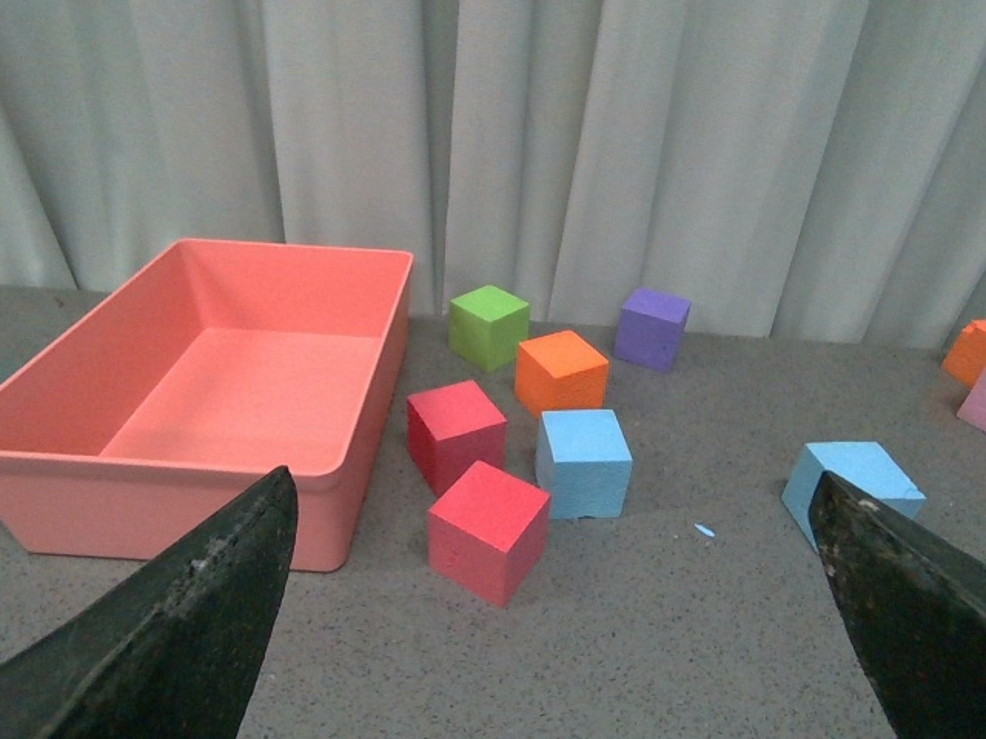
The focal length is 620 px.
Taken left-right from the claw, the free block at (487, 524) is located 1.1 centimeters left.
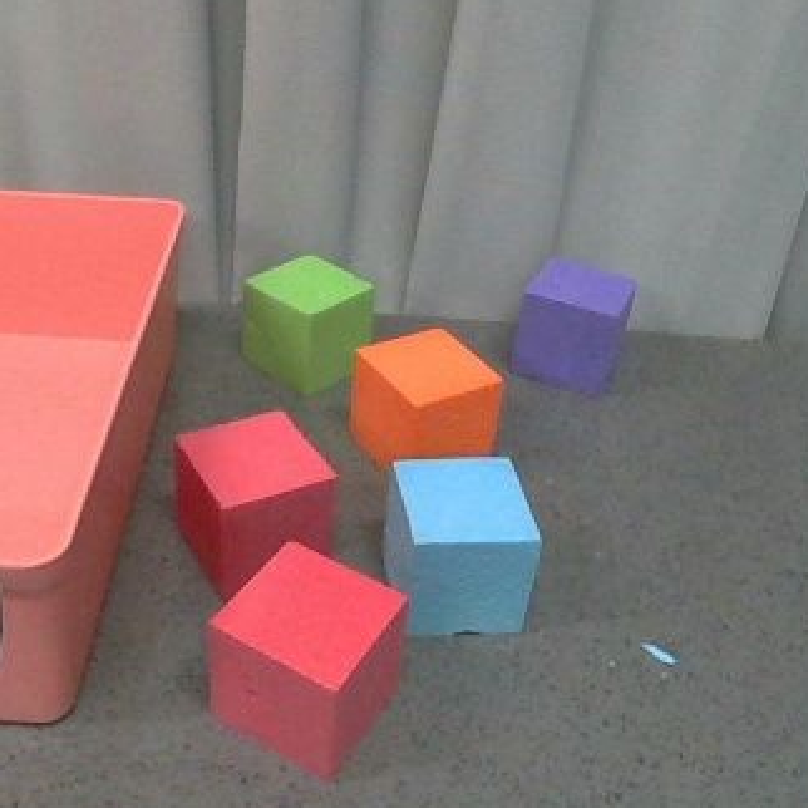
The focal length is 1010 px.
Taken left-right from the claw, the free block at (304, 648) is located 1.3 centimeters left.
